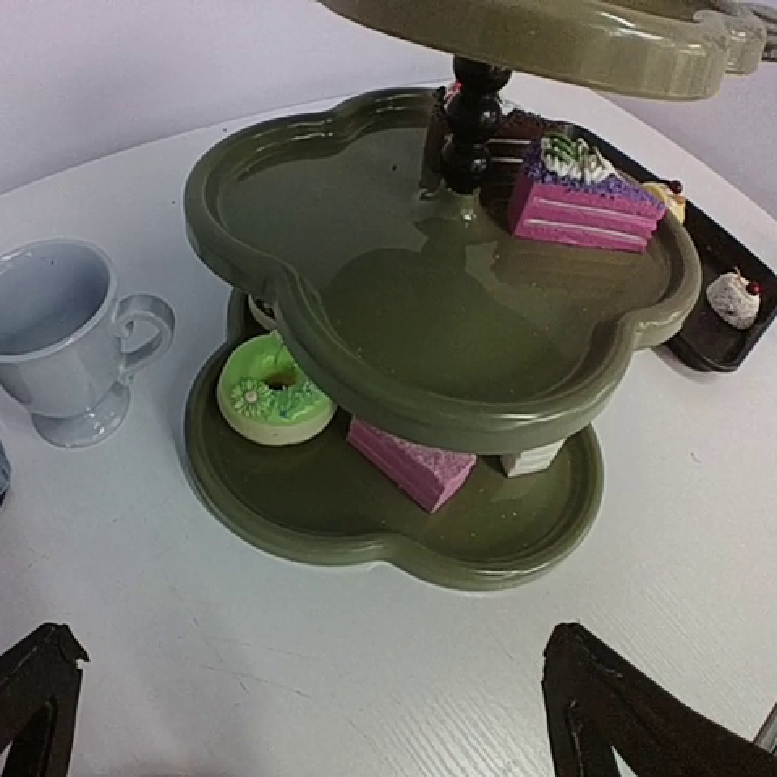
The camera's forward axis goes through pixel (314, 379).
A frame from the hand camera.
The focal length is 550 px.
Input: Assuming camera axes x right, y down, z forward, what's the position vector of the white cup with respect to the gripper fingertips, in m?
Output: [-0.155, -0.089, 0.198]
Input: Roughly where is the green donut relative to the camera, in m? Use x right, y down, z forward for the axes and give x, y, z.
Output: [-0.024, 0.009, 0.294]
